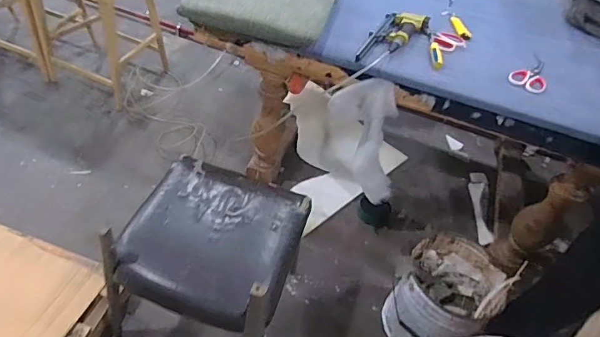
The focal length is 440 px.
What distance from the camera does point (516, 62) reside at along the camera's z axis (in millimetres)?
1456

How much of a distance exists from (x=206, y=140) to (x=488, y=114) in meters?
1.289

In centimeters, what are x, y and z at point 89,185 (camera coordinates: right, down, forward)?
(-91.2, 7.3, 181.4)

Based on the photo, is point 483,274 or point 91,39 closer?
point 483,274

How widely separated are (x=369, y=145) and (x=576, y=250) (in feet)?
2.257

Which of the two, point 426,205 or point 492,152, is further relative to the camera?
point 492,152

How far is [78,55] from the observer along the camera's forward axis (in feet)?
7.463

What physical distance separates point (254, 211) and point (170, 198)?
0.800ft

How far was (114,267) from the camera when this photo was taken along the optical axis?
1090 millimetres

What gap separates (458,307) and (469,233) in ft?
2.212

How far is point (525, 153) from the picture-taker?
2341mm

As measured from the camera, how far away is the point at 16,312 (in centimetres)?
127.2

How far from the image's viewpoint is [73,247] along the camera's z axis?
5.573ft

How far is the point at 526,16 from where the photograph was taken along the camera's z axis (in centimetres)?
167.3

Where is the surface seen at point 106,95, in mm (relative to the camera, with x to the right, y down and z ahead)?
(-973, -363, 2121)

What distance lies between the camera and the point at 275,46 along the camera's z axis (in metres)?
1.385

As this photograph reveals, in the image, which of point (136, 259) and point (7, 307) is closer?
point (136, 259)

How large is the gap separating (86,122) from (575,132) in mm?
1923

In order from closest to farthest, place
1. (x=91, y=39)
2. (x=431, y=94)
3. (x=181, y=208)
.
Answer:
(x=181, y=208), (x=431, y=94), (x=91, y=39)

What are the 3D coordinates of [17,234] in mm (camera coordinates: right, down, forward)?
(-964, 224, 1408)

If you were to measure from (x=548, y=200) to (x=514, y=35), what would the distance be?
0.566 metres

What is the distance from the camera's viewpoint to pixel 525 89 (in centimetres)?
135.5

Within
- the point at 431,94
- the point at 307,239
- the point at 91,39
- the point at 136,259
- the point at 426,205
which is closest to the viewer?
the point at 136,259
